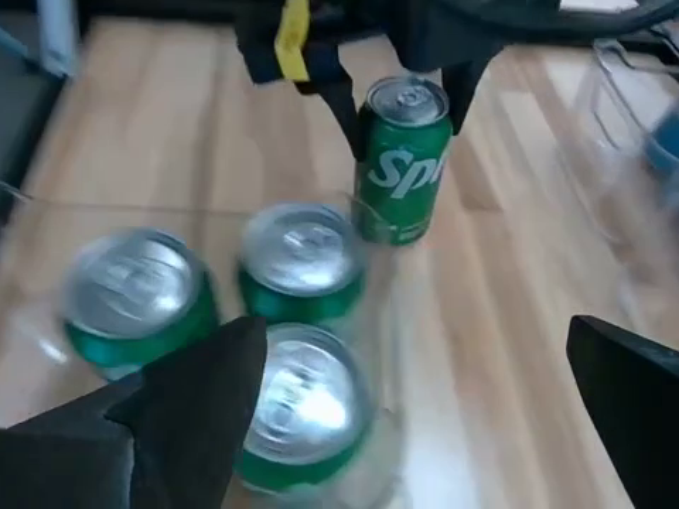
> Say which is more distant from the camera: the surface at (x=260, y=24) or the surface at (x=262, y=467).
surface at (x=260, y=24)
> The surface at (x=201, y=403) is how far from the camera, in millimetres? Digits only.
76
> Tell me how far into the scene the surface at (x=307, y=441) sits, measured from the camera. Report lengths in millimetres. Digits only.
168
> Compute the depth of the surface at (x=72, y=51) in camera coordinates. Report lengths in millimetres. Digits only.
482
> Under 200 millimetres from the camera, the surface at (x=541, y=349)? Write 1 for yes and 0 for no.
0
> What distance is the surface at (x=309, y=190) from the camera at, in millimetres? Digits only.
415
